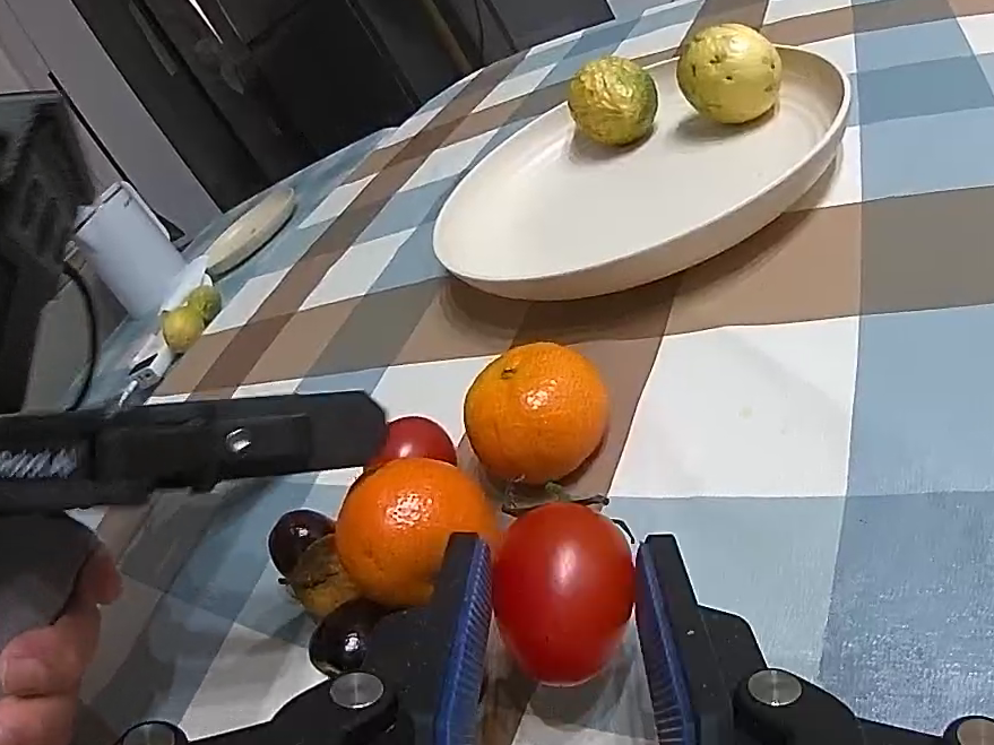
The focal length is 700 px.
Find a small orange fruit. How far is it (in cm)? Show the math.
Position in the image: (536, 410)
Edges: (465, 413), (607, 413)
Span in the image = 607 - 465 = 142 px
Physical span ≈ 4.0 cm
Distance = focal length × physical span / span in the image = 700 × 4.0 / 142 = 19.7 cm
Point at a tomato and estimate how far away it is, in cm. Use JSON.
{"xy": [561, 585], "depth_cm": 11.9}
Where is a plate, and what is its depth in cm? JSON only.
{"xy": [561, 217], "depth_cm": 32.4}
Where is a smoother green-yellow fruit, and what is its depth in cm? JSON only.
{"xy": [731, 69], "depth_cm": 28.0}
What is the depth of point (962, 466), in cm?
14.5
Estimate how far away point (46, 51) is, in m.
2.363
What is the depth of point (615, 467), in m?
0.198
